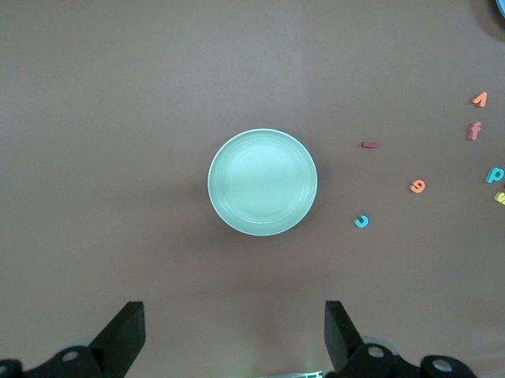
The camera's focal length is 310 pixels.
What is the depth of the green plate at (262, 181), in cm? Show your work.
True size ≈ 19.8 cm
Edges: (207, 182), (317, 182)
Size in the image = 317 - 207 = 110 px
Distance from the camera = focal length × true size / size in the image = 310 × 19.8 / 110 = 55.8 cm
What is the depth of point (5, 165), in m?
0.551
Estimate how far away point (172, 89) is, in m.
0.532
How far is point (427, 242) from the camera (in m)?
0.619
